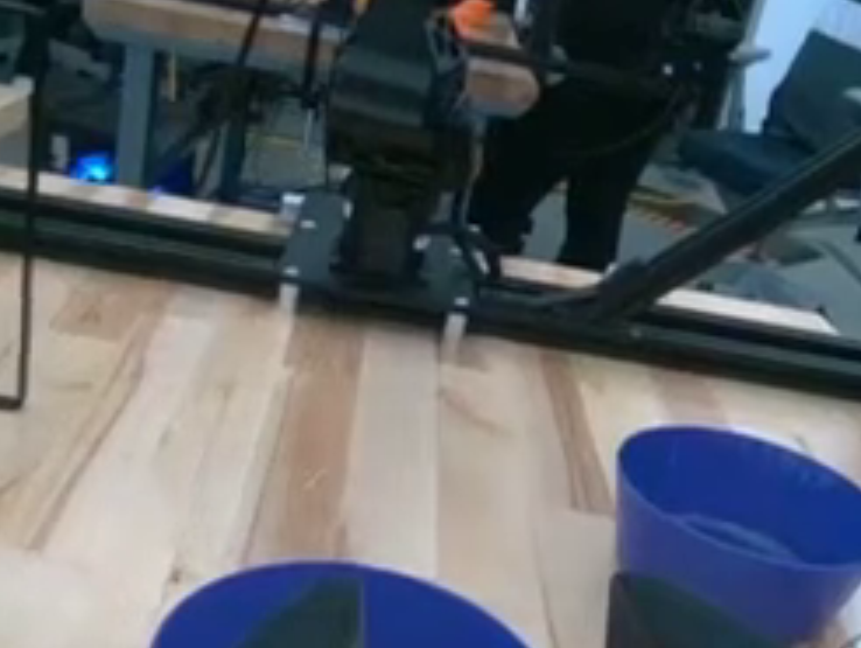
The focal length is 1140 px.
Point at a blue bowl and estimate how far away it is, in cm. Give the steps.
Pixel: (792, 527)
Opposite edges: (619, 469), (857, 580)
Size in pixels = sqrt((857 - 619)**2 + (580 - 469)**2) = 263 px
Physical size ~ 11.9 cm
Distance = focal length * physical size / size in pixels = 1140 * 11.9 / 263 = 51.6 cm
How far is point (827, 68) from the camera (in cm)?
340.4
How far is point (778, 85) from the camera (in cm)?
355.0
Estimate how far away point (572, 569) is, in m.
0.509
